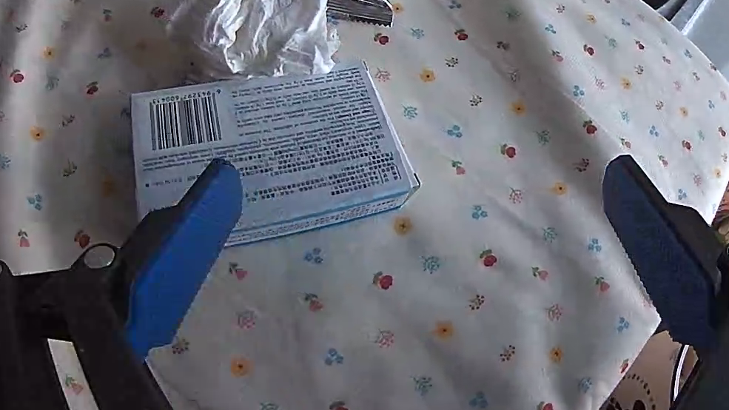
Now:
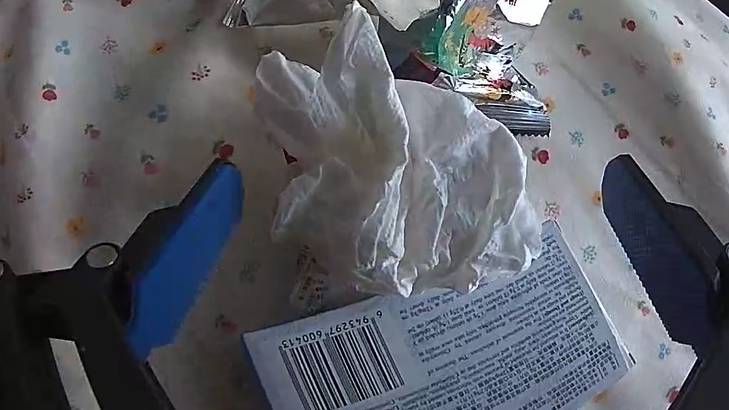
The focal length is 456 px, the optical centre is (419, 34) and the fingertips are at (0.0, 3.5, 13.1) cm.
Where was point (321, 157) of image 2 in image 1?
out of view
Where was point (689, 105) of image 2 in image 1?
[527, 19]
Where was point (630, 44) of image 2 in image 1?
out of view
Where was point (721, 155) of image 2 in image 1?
[557, 61]
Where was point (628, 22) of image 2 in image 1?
out of view
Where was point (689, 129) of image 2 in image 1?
[525, 37]
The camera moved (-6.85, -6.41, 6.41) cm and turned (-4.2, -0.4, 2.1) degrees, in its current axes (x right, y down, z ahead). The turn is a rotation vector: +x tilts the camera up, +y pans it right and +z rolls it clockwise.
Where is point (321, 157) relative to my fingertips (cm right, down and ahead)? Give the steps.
In image 1: out of view, so can't triangulate
Depth ≈ 11.4 cm
Right of the camera ≈ -2.6 cm
Down from the camera ≈ 3.2 cm
Offset = (right, down, depth) - fingertips = (-2.6, 3.2, 11.4) - (0.0, 3.5, 13.1) = (-2.6, -0.3, -1.7) cm
Would the fingertips close on that exact spot? maybe
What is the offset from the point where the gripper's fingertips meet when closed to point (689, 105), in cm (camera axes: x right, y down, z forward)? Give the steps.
In image 1: (527, 19)
Lens distortion: too large to triangulate
Depth ≈ 19.2 cm
Right of the camera ≈ 13.1 cm
Down from the camera ≈ 3.5 cm
Offset = (right, down, depth) - fingertips = (13.1, 3.5, 19.2) - (0.0, 3.5, 13.1) = (13.1, 0.0, 6.1) cm
Would the fingertips close on that exact spot? no
